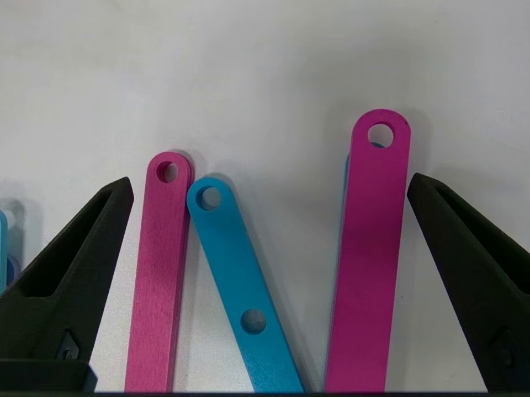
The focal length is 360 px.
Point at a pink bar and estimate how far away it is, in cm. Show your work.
Pixel: (359, 338)
Edges: (339, 248), (398, 255)
Size in pixels = sqrt((398 - 339)^2 + (255 - 248)^2) = 59 px
Actual size ≈ 2.0 cm
Depth = focal length * actual size / size in pixels = 360 * 2.0 / 59 = 12.2 cm
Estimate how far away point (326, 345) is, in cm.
13.8
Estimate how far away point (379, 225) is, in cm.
12.7
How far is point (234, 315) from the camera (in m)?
0.138
